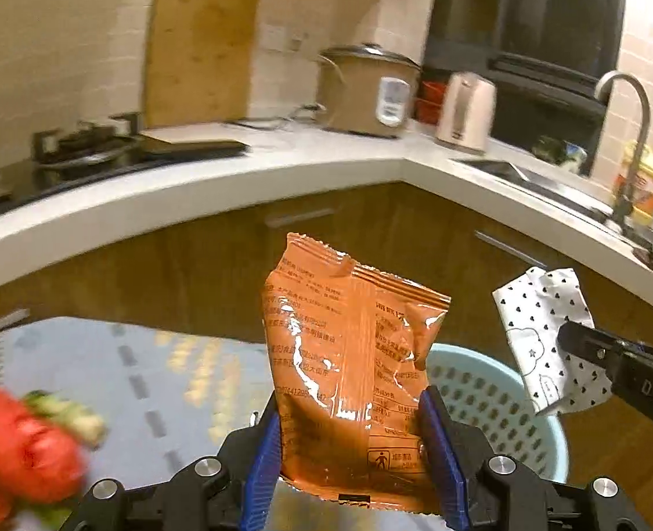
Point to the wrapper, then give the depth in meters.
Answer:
(548, 332), 0.186 meters

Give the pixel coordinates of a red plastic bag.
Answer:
(21, 459)

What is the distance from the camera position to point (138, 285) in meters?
0.422

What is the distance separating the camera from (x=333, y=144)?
0.697 m

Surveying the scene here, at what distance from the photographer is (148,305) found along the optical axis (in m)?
0.445

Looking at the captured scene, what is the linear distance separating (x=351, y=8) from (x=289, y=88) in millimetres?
369

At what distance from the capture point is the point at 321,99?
2.897ft

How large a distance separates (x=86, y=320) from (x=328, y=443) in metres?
0.327

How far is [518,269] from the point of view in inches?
22.76

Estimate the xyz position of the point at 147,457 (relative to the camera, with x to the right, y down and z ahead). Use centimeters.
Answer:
(-12.8, 12.7, 20.0)

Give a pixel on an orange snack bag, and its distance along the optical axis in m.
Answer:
[352, 361], 0.115 m

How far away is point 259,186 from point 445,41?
1.133m

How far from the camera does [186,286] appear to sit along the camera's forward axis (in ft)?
1.580

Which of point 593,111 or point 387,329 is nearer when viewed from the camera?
point 387,329

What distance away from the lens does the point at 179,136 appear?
0.732m

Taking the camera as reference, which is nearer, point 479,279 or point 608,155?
point 479,279

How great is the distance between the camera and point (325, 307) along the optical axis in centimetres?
12.8

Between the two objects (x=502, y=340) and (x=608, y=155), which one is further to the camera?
(x=608, y=155)

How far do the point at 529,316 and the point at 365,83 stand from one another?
0.772 meters

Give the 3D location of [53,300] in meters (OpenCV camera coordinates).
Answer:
(-0.324, 0.028, 0.331)

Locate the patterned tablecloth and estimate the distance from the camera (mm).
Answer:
[170, 379], 264 mm

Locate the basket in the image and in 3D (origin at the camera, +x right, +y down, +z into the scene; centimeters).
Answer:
(495,414), at (22.7, 19.7, 41.3)
